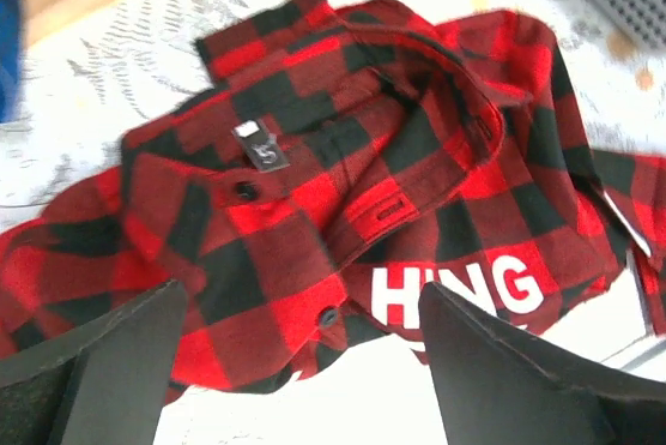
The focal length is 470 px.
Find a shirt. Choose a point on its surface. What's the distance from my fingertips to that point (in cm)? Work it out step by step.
Where the fingertips would meet: pixel (299, 289), depth ≈ 14.9 cm
Shirt: pixel (433, 145), depth ≈ 28.2 cm
Ahead = object depth − fingertip depth = 28.2 − 14.9 = 13.3 cm
Right of the fingertips ≈ 7.8 cm
Down from the fingertips ≈ -7.0 cm
Straight-line distance = √(ahead² + right² + down²) = √(13.3² + 7.8² + (-7.0)²) = 16.9 cm
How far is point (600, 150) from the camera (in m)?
0.37
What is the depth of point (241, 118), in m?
0.27
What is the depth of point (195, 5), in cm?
35.5
